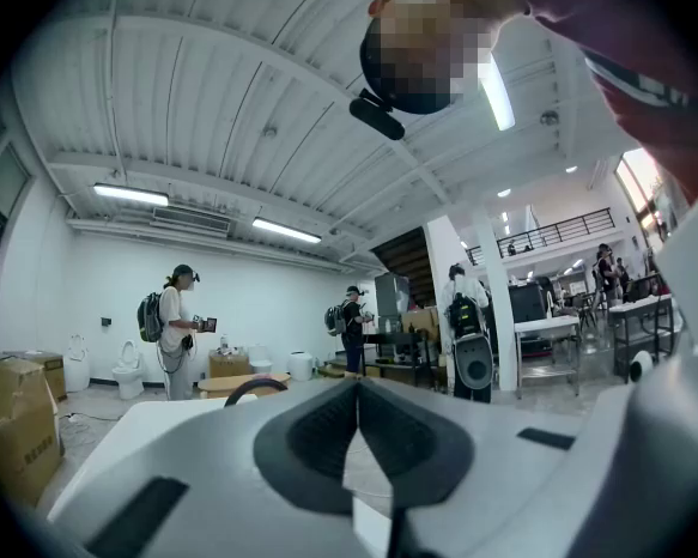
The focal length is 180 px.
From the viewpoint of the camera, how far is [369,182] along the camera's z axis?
7.379 ft

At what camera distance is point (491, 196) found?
6.581 feet

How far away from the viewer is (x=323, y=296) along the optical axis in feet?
13.927

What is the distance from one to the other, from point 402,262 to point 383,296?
1002 mm

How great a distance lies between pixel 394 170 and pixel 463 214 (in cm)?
259.4

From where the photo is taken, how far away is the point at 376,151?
1771 millimetres

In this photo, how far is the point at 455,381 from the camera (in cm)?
131.9

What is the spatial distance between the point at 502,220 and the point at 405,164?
432.1cm

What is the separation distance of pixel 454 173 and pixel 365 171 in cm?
119.1

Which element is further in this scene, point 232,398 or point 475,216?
point 475,216

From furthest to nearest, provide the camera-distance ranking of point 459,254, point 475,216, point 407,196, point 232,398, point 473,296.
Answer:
point 459,254, point 407,196, point 475,216, point 473,296, point 232,398

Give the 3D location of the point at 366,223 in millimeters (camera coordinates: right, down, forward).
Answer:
(324, -1029, 3228)

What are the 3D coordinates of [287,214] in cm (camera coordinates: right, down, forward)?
(-95.7, -100.9, 269.0)

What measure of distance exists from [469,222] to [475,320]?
3.653 metres

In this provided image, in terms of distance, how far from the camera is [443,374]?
204.9cm

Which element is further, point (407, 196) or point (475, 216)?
point (407, 196)

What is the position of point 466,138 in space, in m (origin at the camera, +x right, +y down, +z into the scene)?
(1.258, -1.575, 1.476)

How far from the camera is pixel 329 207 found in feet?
8.962

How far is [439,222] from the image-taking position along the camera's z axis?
334.4 cm

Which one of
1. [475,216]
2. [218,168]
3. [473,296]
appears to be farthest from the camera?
[475,216]

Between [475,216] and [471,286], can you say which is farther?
[475,216]

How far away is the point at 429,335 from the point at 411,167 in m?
2.281

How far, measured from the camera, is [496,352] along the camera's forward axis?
169.7 cm
